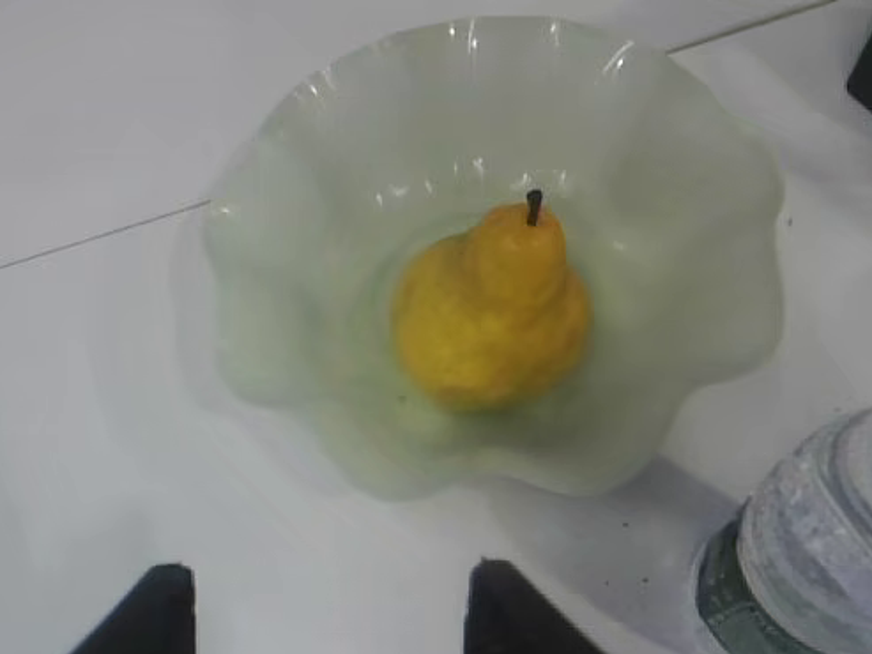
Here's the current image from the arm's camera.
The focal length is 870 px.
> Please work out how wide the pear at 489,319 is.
2.9 inches.
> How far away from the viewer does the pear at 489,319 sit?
12.2 inches.
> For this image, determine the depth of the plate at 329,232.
15.7 inches.
